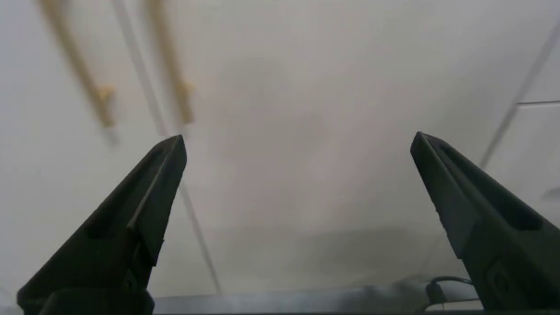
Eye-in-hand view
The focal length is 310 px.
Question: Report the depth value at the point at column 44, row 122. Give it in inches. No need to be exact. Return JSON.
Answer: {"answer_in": 12}

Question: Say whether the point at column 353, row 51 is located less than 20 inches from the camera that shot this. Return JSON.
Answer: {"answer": true}

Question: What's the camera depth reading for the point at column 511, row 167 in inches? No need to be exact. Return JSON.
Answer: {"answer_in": 16}

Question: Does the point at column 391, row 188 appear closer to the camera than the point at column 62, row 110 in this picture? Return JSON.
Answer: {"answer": false}

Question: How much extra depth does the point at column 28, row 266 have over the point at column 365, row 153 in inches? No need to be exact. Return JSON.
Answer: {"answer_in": 5}

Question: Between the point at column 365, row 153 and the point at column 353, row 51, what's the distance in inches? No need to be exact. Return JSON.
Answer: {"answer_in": 5}

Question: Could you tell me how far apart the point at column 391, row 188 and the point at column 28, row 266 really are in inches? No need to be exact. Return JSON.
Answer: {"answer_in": 24}

